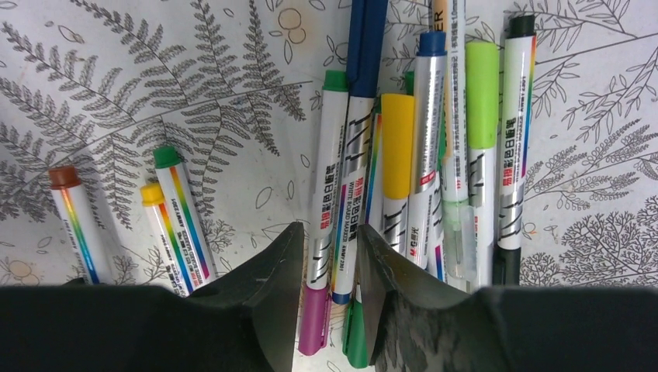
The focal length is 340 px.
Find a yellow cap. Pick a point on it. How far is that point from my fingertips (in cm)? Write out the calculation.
Where the fingertips would meet: at (330, 231), depth ≈ 14.9 cm
Yellow cap: at (398, 108), depth ≈ 12.2 cm
Ahead = object depth - fingertip depth = 12.2 - 14.9 = -2.7 cm
Right of the fingertips ≈ 2.5 cm
Down from the fingertips ≈ -4.8 cm
Total distance = sqrt(ahead^2 + right^2 + down^2) = sqrt((-2.7)^2 + 2.5^2 + (-4.8)^2) = 6.0 cm
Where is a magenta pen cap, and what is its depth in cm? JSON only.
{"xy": [313, 329], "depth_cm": 16.9}
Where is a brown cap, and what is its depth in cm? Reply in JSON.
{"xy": [64, 180], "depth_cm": 13.7}
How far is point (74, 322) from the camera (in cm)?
3.2
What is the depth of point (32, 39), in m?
0.130
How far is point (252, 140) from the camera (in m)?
0.146
